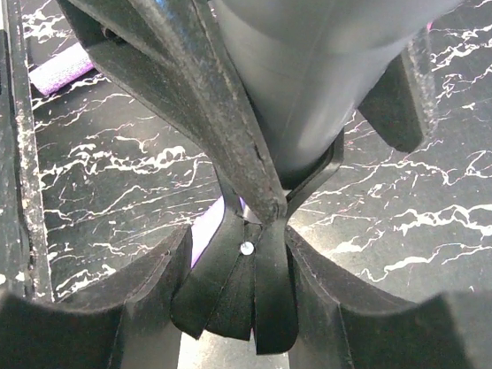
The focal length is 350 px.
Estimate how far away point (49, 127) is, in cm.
49.4
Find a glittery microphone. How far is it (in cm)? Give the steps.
Location: (72, 64)
Edges: (53, 58), (67, 82)
Size in pixels = √((67 - 53)² + (82 - 58)²) = 28 px
True size ≈ 3.7 cm
Distance = focal length · true size / size in pixels = 350 · 3.7 / 28 = 46.2 cm
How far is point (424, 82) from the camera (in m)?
0.074
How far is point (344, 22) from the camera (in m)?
0.047
